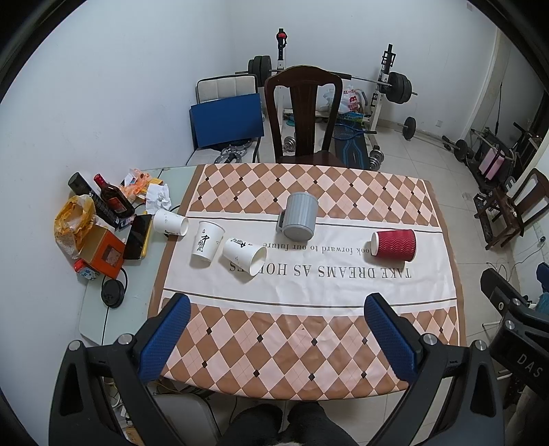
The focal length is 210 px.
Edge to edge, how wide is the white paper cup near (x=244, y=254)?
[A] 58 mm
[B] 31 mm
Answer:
A
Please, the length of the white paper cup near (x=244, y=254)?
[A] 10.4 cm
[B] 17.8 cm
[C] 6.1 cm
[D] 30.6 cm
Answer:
A
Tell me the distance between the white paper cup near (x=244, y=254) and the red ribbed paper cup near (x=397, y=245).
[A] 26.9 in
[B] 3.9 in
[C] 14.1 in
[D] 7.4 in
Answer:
C
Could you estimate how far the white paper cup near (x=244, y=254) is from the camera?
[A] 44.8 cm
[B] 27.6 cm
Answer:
A
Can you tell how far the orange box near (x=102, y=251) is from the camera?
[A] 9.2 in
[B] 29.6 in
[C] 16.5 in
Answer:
C
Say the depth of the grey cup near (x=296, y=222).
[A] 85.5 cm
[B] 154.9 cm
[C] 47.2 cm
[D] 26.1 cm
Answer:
C
